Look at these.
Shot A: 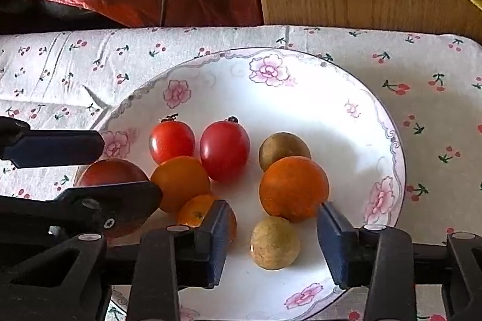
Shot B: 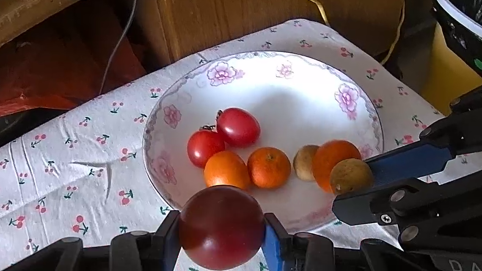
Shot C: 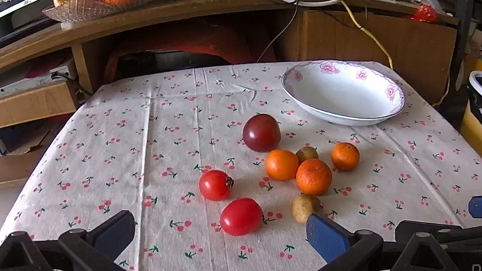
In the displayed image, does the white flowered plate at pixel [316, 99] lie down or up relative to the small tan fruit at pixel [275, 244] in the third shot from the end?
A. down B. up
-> B
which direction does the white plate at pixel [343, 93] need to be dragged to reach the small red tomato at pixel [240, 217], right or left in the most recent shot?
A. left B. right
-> A
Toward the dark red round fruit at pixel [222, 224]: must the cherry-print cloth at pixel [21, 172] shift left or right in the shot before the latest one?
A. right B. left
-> A
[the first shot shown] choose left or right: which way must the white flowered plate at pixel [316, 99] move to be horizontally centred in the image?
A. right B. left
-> B
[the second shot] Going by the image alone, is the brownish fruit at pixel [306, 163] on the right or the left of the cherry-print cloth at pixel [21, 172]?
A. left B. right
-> B
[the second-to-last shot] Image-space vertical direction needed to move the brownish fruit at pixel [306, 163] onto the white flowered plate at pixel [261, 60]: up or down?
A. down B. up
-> B
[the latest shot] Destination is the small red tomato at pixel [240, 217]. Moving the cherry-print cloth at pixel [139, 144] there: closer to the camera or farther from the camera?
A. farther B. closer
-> B
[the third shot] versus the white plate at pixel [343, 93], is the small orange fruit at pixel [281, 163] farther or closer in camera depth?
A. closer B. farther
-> A
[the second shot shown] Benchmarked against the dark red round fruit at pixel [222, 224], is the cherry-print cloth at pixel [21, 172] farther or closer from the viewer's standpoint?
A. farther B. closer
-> A
